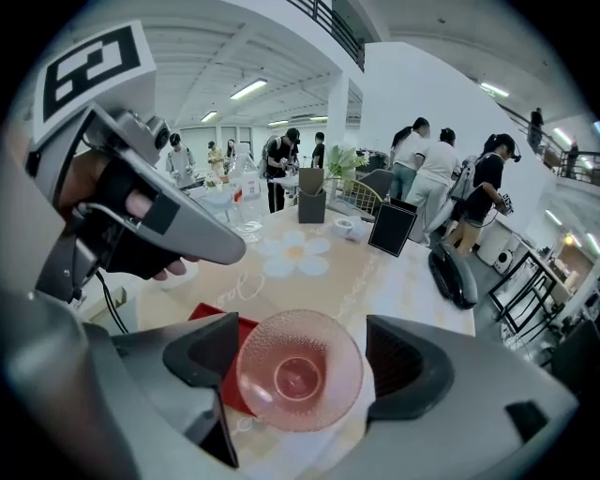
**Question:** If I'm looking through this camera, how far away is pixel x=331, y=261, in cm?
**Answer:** 30 centimeters

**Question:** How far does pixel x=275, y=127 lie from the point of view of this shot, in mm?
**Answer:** 3685 millimeters

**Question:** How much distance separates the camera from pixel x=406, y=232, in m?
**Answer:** 0.27 meters

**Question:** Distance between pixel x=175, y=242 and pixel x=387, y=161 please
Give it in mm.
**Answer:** 2657 millimeters

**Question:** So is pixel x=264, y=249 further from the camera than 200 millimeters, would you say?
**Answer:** yes

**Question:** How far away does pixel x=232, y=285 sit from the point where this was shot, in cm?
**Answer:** 23 centimeters

